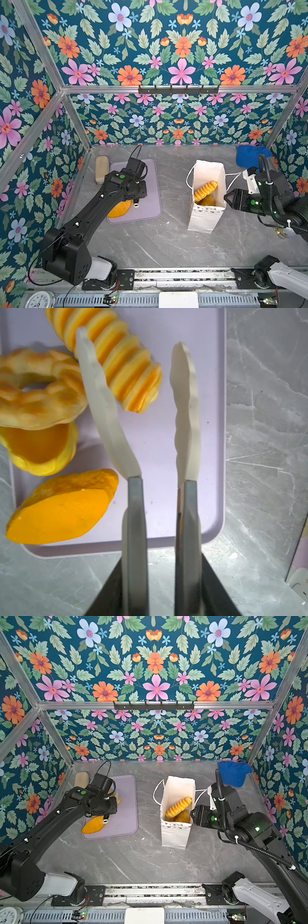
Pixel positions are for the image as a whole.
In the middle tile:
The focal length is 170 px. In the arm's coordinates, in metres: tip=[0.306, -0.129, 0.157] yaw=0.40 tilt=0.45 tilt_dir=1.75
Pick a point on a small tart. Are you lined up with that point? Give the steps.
Small tart: pixel (39, 449)
Spot straight below the gripper: (162, 563)
Gap right in the picture ≈ -0.107 m
Gap up in the picture ≈ 0.063 m
Picture right, in the arm's axes = (cos(yaw), sin(yaw)) = (cos(0.40), sin(0.40)) = (0.921, 0.389)
Picture up, in the arm's axes = (-sin(yaw), cos(yaw)) = (-0.389, 0.921)
Move = gap right × picture right + gap up × picture up = -0.107 × (0.921, 0.389) + 0.063 × (-0.389, 0.921) = (-0.123, 0.016) m
New position = tip + move = (0.306, -0.129) + (-0.123, 0.016) = (0.183, -0.113) m
Length of the move = √((-0.123)² + 0.016²) = 0.124 m
Lined up (within 0.02 m)? 0.124 ≥ 0.02, so no
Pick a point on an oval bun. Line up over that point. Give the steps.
Oval bun: pixel (63, 510)
Spot straight below the gripper: (162, 563)
Gap right in the picture ≈ -0.090 m
Gap up in the picture ≈ 0.005 m
Picture right, in the arm's axes = (cos(yaw), sin(yaw)) = (cos(0.40), sin(0.40)) = (0.921, 0.389)
Picture up, in the arm's axes = (-sin(yaw), cos(yaw)) = (-0.389, 0.921)
Move = gap right × picture right + gap up × picture up = -0.090 × (0.921, 0.389) + 0.005 × (-0.389, 0.921) = (-0.085, -0.030) m
New position = tip + move = (0.306, -0.129) + (-0.085, -0.030) = (0.221, -0.159) m
Length of the move = √((-0.085)² + (-0.030)²) = 0.090 m
Lined up already (within 0.02 m)? 0.090 ≥ 0.02, so no
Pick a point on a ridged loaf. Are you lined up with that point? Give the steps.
Ridged loaf: pixel (119, 358)
Spot straight below the gripper: (162, 563)
Gap right in the picture ≈ -0.034 m
Gap up in the picture ≈ 0.152 m
Picture right, in the arm's axes = (cos(yaw), sin(yaw)) = (cos(0.40), sin(0.40)) = (0.921, 0.389)
Picture up, in the arm's axes = (-sin(yaw), cos(yaw)) = (-0.389, 0.921)
Move = gap right × picture right + gap up × picture up = -0.034 × (0.921, 0.389) + 0.152 × (-0.389, 0.921) = (-0.090, 0.127) m
New position = tip + move = (0.306, -0.129) + (-0.090, 0.127) = (0.216, -0.002) m
Length of the move = √((-0.090)² + 0.127²) = 0.156 m
Lined up (within 0.02 m)? 0.156 ≥ 0.02, so no
